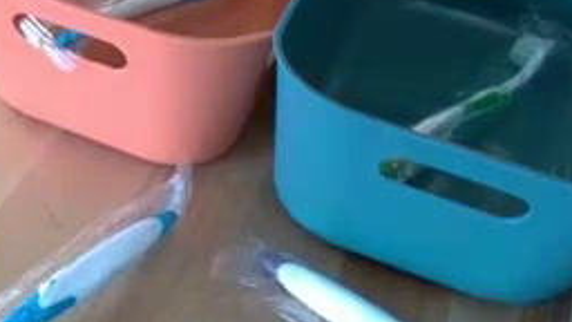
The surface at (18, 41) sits 28cm from the camera.
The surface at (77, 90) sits 29cm from the camera.
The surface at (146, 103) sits 28cm from the camera.
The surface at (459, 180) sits 26cm from the camera.
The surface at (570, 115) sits 38cm from the camera.
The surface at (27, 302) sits 24cm from the camera.
